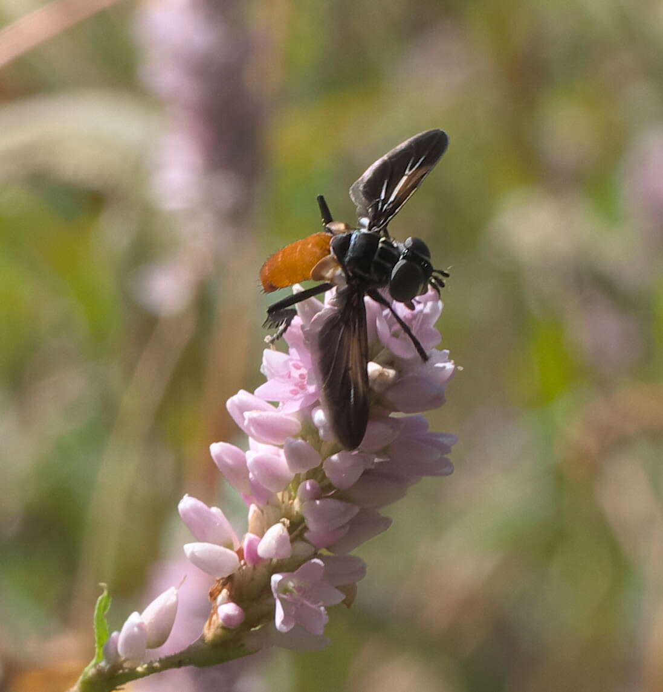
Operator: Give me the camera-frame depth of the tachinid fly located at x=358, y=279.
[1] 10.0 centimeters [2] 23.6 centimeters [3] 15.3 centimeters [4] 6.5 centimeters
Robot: [4]
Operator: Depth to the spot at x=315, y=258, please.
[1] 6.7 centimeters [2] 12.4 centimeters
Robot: [1]
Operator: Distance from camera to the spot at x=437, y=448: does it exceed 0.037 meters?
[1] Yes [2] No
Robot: [1]
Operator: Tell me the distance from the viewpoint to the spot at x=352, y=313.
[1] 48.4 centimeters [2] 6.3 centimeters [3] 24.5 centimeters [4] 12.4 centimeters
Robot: [2]
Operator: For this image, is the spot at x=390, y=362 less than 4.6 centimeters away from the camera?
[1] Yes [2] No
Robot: [2]
